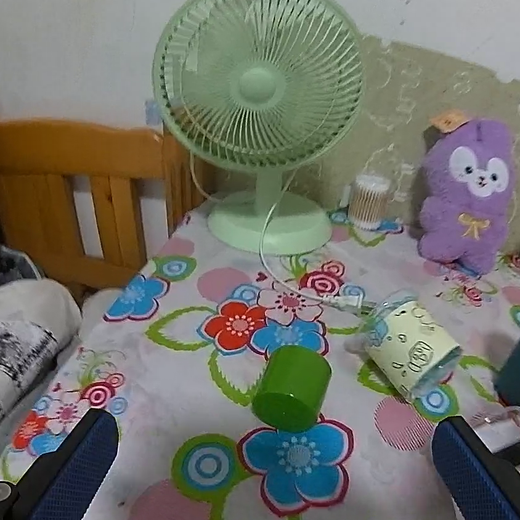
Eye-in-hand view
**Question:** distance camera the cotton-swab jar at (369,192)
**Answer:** 52.0 cm

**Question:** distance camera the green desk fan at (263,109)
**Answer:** 32.7 cm

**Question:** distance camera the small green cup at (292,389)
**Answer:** 25.9 cm

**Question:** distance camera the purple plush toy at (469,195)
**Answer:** 44.2 cm

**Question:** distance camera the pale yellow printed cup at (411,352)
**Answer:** 28.5 cm

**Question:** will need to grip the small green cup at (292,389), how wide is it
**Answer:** 4.8 cm

